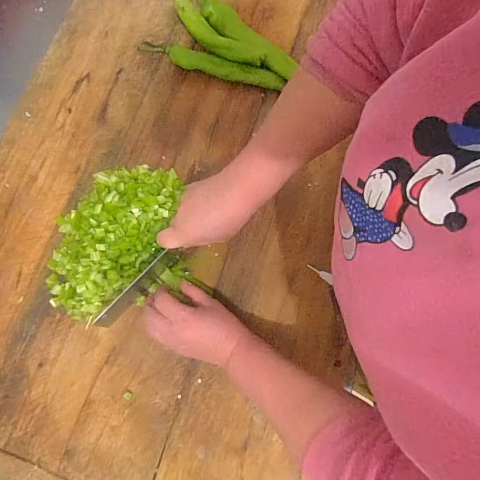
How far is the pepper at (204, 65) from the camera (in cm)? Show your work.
Edge pixels: (141, 45), (283, 87)
Real size ≈ 23.4 cm
Apparent size = √((283 − 141)² + (87 − 45)²) = 148 px
Focal length ≈ 350 px
Distance from the camera = focal length × real size / apparent size = 350 × 23.4 / 148 = 55.3 cm
